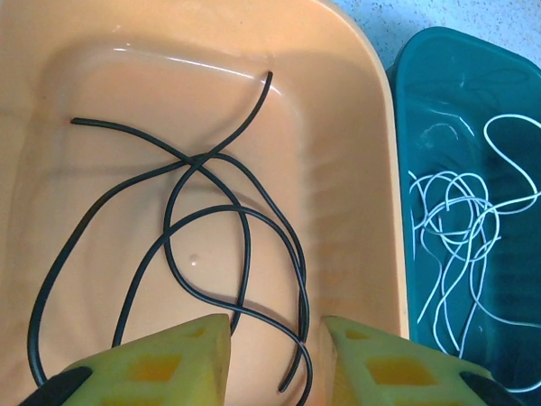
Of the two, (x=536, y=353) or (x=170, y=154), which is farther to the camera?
(x=536, y=353)

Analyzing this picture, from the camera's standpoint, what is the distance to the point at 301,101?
0.213 meters

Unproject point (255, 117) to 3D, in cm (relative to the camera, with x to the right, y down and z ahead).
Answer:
(-0.9, -5.0, 20.7)

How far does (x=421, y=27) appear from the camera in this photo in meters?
0.298

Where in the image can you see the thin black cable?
(192, 161)

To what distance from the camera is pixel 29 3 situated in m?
0.117

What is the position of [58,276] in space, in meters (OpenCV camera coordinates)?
(-0.093, 0.032, 0.152)

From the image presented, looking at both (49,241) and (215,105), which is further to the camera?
(215,105)

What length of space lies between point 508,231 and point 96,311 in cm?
28.9

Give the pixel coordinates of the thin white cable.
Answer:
(459, 216)

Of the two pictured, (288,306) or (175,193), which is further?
(288,306)

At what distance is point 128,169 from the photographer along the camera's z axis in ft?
0.564

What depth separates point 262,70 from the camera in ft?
0.663

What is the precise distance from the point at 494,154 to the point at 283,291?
211 millimetres

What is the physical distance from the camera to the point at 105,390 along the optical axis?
0.058 m

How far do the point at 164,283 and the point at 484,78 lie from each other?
249 mm

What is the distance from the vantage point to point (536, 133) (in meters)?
0.258

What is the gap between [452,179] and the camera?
10.82 inches

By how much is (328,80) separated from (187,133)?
0.269 ft
